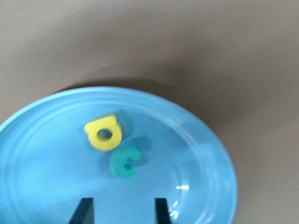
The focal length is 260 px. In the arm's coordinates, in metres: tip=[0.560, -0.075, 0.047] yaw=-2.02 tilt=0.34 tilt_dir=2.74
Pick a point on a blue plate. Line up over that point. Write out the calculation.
Blue plate: at (16, 171)
Going straight down, the gripper lands at: (125, 174)
Error right in the picture ≈ -0.084 m
Error up in the picture ≈ 0.003 m
Picture right, in the arm's axes = (cos(yaw), sin(yaw)) = (cos(-2.02), sin(-2.02)) = (-0.434, -0.901)
Picture up, in the arm's axes = (-sin(yaw), cos(yaw)) = (0.901, -0.434)
Move = error right × picture right + error up × picture up = -0.084 × (-0.434, -0.901) + 0.003 × (0.901, -0.434) = (0.039, 0.074) m
Target = tip + move = (0.560, -0.075) + (0.039, 0.074) = (0.599, -0.001) m
Distance to move = √(0.039² + 0.074²) = 0.084 m
Already lined up (within 0.02 m)? 0.084 ≥ 0.02, so no
